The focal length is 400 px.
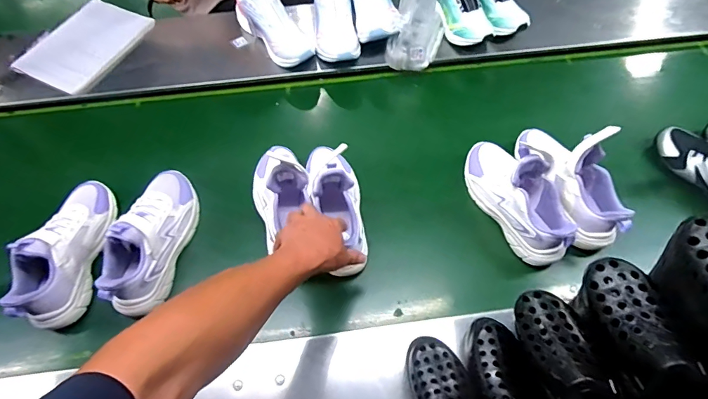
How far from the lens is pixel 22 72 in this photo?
938 mm

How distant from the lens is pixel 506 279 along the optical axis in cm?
72.9

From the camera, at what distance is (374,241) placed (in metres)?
0.746

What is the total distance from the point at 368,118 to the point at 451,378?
571mm

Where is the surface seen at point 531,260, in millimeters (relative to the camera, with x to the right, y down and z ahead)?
(299, 102, 668)

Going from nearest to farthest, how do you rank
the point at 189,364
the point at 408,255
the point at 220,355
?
1. the point at 189,364
2. the point at 220,355
3. the point at 408,255

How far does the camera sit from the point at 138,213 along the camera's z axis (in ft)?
2.140

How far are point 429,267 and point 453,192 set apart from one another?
0.157 m

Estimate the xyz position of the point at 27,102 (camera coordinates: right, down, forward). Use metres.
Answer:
(-0.724, -0.214, 0.879)

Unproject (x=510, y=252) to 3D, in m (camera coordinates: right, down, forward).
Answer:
(0.286, 0.097, 0.724)

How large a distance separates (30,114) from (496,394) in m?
1.065

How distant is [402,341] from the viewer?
60.7 cm

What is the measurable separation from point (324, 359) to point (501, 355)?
25.6 centimetres

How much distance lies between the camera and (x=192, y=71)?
1.143 m

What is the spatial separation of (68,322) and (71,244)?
0.124m

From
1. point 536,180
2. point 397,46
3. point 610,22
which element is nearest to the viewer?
point 536,180

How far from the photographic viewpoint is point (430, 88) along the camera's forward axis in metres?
0.899

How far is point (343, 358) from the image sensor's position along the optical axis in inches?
23.83

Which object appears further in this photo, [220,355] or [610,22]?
[610,22]

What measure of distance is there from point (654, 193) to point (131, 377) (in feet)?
3.070

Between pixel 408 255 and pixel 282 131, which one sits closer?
pixel 408 255

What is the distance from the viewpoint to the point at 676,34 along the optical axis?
0.947m

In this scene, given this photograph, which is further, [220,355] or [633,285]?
[633,285]
